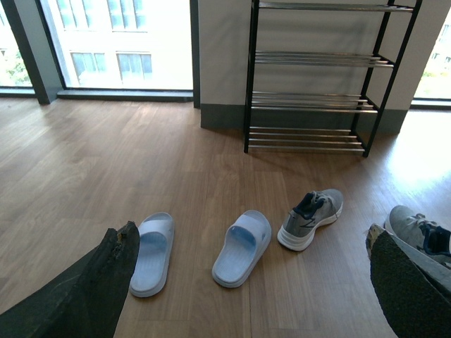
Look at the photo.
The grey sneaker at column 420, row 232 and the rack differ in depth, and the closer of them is the grey sneaker.
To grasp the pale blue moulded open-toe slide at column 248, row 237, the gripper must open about 9.9 cm.
